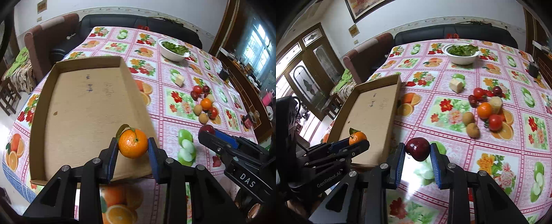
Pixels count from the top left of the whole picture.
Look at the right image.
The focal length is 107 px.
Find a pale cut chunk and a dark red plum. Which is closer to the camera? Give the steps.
Pale cut chunk: at (496, 103), depth ≈ 17.8 cm
Dark red plum: at (417, 151), depth ≈ 11.0 cm
Compare the depths: 11.0 < 17.8
Closer to the camera: dark red plum
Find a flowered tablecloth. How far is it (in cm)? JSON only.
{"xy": [459, 153], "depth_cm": 17.3}
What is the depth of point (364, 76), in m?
1.269
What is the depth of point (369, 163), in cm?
19.8
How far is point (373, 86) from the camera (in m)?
0.371
